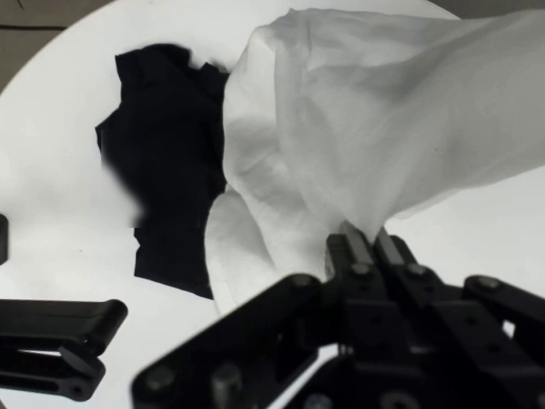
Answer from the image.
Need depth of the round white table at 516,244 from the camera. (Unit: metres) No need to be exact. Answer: 0.56 metres
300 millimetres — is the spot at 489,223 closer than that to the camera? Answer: No
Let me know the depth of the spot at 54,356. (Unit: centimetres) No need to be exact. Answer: 36 centimetres
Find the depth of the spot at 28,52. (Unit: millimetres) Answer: 1312 millimetres
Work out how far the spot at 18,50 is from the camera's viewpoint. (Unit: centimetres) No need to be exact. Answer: 131 centimetres
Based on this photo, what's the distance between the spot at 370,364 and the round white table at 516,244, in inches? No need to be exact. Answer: 23 inches
